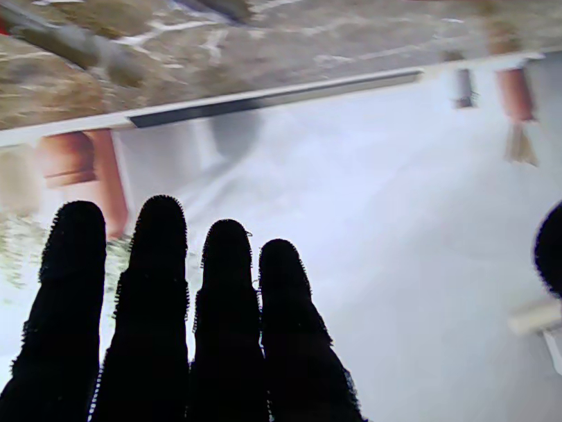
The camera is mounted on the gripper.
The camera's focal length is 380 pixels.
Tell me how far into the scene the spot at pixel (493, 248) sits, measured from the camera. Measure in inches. Maybe 29.0 in.
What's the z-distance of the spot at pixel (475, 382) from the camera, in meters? It's roughly 0.709 m from the lens.
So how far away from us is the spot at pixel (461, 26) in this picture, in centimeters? Approximately 43.9 cm.
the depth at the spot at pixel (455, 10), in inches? Depth: 15.2 in.
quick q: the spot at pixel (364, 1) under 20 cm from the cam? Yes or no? No.
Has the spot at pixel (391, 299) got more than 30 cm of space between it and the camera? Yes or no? Yes.
